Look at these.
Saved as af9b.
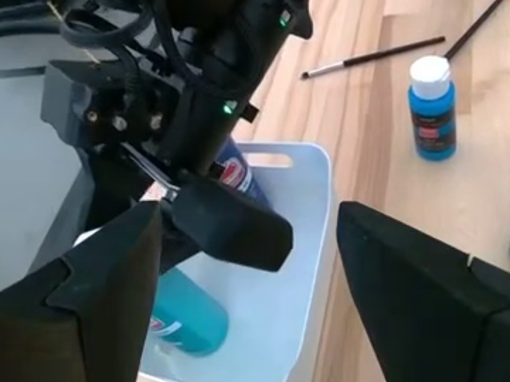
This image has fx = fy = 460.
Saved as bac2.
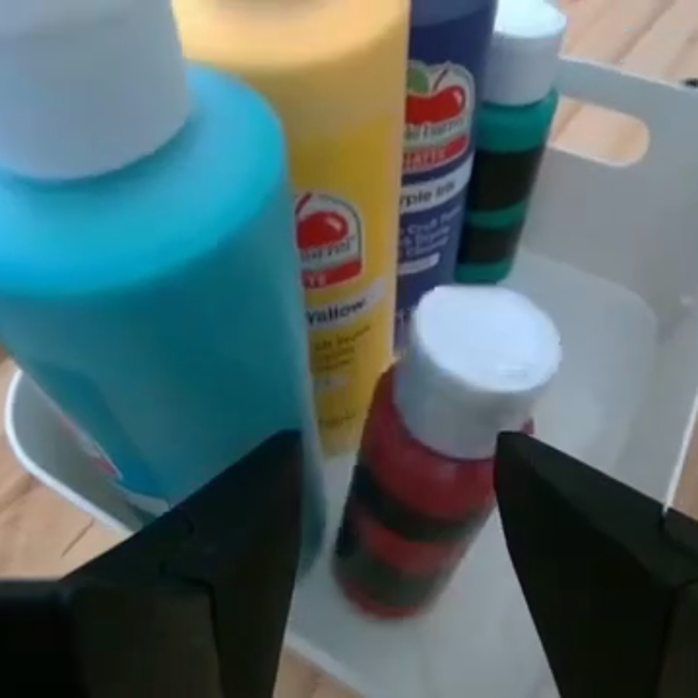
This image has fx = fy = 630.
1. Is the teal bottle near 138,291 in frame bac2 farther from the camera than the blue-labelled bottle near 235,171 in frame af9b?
No.
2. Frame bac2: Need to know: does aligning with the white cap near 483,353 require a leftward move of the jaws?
No.
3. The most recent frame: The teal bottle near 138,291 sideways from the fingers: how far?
3.4 cm to the left.
